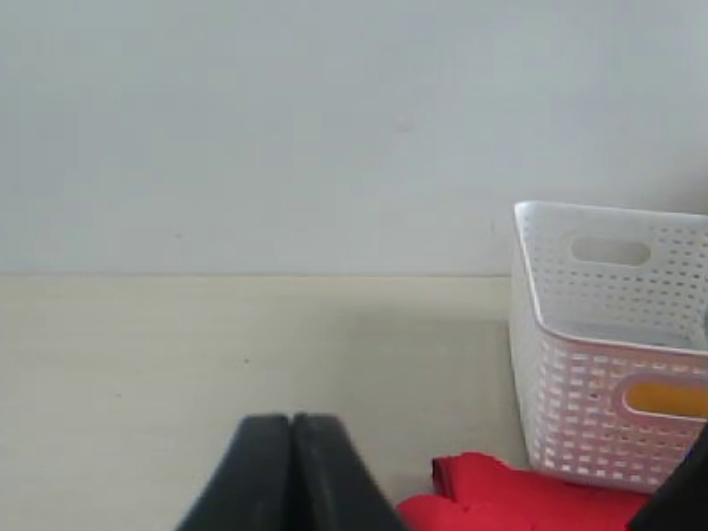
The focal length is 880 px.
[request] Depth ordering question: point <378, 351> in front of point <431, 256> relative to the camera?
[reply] yes
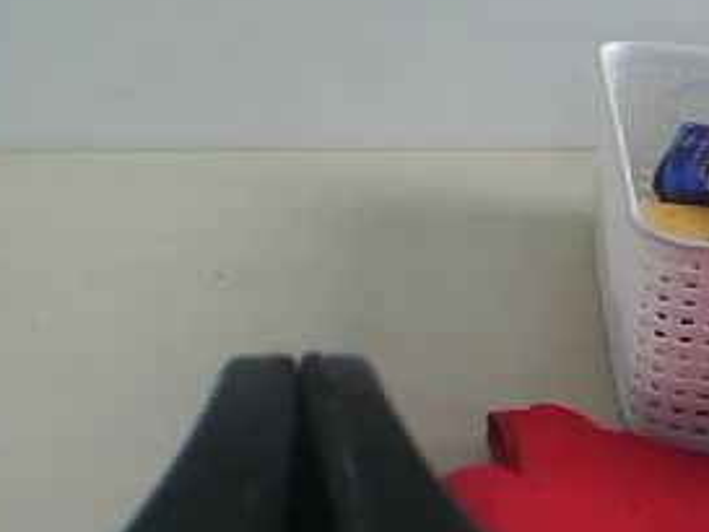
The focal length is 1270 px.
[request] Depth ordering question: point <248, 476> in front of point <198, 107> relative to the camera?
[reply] yes
